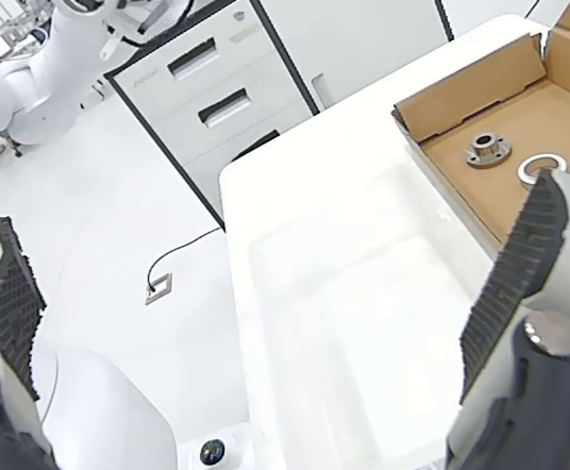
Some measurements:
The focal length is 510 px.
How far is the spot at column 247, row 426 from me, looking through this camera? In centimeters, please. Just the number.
95.6
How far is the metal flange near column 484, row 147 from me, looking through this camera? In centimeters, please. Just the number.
62.0
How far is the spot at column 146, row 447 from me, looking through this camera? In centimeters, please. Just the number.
54.0
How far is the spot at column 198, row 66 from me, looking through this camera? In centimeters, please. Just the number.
109.2
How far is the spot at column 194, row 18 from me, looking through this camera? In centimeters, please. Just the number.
104.1
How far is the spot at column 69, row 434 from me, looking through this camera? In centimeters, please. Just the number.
46.9
